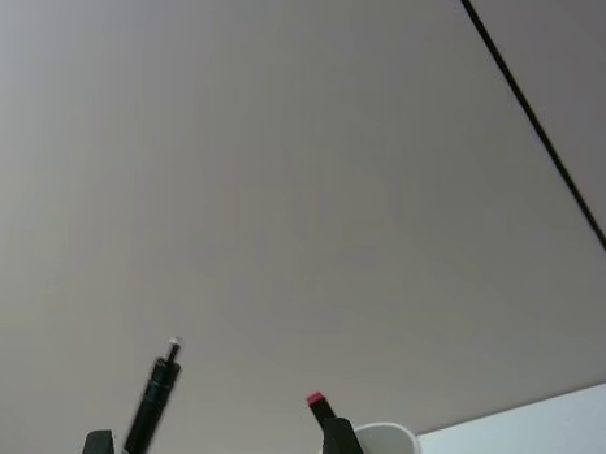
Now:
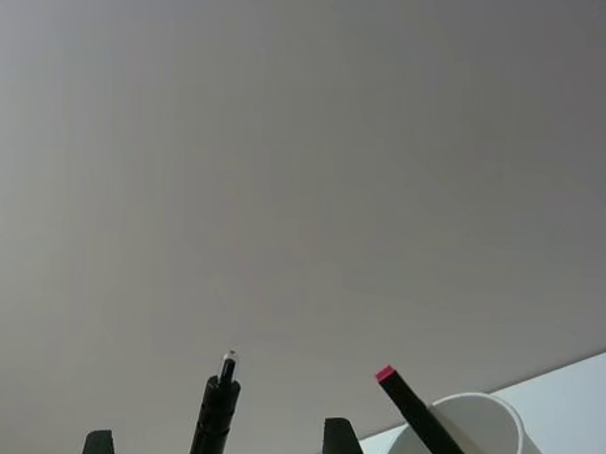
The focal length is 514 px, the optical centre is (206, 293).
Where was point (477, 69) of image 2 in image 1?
[421, 150]
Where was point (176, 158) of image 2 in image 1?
[159, 186]
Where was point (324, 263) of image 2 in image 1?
[278, 298]
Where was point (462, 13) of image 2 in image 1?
[412, 103]
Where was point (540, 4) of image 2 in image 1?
[472, 107]
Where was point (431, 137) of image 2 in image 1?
[379, 201]
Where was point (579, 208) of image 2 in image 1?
[494, 279]
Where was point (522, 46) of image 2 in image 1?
[457, 138]
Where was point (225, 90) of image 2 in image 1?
[211, 134]
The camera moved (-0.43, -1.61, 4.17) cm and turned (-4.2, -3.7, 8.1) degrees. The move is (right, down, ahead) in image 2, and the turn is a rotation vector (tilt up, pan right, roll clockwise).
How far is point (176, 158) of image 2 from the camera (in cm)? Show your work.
In image 1: (159, 186)
Lens distortion: small
With the camera's turn undone = (159, 186) rotated by (4.2, 3.7, -8.1) degrees = (174, 152)
Shift in y = 152 − 158 = -6 px, too small to triangulate
Depth ≈ 42.5 cm
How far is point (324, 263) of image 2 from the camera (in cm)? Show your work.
In image 1: (278, 298)
Lens distortion: small
With the camera's turn undone = (278, 298) rotated by (4.2, 3.7, -8.1) degrees = (310, 248)
Shift in y = 248 − 263 = -15 px
Pixels from centre = 248 − 293 = -45 px
Depth = (focal length × move down − pixels from centre × move ahead) / shift = (514 × (-1.61) − (-45) × 4.17) / (-15) = (-827.54 − (-187.65)) / (-15) = -639.89 / (-15) = 42.7 cm
